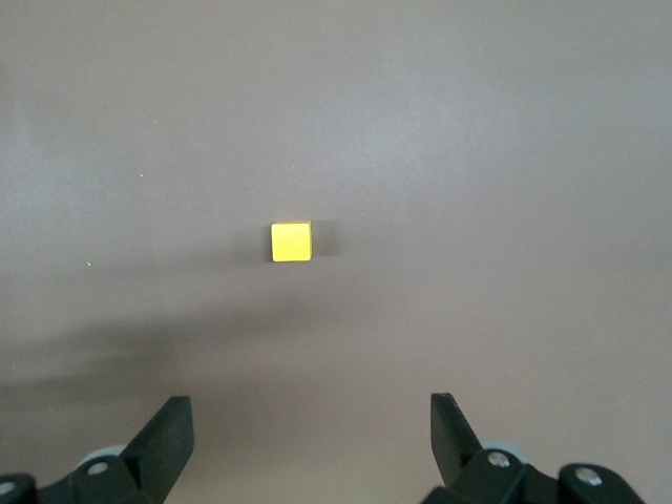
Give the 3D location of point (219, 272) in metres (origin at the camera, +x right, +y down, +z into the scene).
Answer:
(-0.172, 0.027, 0.589)

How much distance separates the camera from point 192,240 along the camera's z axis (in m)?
0.582

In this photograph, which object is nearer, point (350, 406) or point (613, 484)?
point (613, 484)

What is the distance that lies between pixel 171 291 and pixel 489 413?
51.9 cm

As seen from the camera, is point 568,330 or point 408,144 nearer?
point 408,144

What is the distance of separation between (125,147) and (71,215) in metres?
0.126

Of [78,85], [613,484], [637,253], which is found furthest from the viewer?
[637,253]

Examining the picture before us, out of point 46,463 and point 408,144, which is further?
point 46,463

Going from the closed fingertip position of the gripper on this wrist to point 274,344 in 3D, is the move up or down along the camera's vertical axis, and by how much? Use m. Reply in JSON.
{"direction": "down", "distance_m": 0.077}

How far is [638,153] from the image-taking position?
0.572 metres

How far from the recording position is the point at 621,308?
608 millimetres

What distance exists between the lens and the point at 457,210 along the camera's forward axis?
58.1cm

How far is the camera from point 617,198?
22.92 inches

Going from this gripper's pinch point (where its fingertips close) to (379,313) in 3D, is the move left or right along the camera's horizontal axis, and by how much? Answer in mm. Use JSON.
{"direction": "right", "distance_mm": 71}

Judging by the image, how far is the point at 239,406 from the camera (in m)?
0.621

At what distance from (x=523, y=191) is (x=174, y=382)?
588 mm

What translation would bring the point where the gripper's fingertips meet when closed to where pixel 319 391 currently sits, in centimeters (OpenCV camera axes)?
(-1.8, 15.0, 45.6)

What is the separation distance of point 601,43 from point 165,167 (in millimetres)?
622

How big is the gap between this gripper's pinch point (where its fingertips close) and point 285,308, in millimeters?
441

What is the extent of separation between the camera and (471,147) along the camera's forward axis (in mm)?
568

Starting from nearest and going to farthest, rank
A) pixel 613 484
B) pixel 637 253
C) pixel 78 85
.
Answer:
pixel 613 484
pixel 78 85
pixel 637 253

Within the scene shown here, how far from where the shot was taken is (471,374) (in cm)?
62.0

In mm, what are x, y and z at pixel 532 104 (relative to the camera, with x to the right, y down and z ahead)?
(270, -207, 560)

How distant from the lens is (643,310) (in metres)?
0.608

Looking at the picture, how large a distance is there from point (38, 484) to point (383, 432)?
0.547m

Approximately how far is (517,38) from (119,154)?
1.866 feet

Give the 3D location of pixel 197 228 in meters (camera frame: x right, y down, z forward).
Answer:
(-0.201, -0.036, 0.579)
